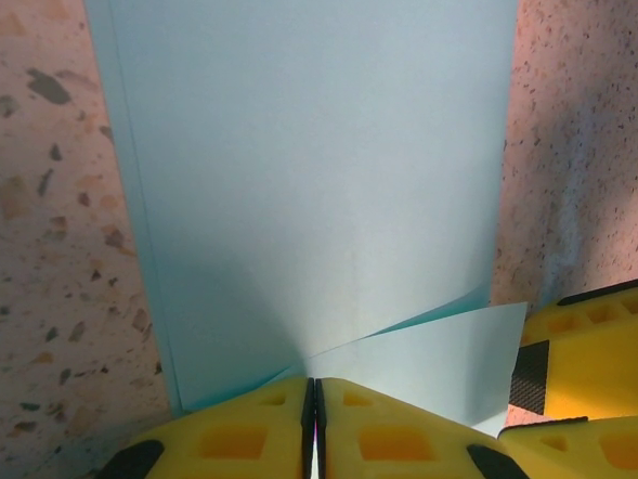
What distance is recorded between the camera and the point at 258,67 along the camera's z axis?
0.229ft

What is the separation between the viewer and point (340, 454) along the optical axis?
0.199 feet

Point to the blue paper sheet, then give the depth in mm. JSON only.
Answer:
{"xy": [320, 167], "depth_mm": 82}

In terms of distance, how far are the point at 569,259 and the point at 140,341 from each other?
162 mm

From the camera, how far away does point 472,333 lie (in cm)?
13.1

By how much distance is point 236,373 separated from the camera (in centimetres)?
8.1

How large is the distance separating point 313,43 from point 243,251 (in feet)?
0.129

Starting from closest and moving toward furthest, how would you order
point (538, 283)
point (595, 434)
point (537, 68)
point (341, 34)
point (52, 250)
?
point (52, 250) < point (341, 34) < point (595, 434) < point (537, 68) < point (538, 283)

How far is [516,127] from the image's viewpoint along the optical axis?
4.82 inches

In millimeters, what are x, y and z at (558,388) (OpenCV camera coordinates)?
(79, 49, 140)

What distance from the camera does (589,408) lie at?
13.8 cm

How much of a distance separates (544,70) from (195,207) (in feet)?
0.368

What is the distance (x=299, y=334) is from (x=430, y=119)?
0.057 m

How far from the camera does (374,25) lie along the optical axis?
0.271 ft

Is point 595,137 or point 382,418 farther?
point 595,137

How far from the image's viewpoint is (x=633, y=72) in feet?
0.537

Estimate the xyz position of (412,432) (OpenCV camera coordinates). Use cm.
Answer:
(1.5, 3.2, 6.9)

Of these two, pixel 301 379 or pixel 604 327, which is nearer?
pixel 301 379
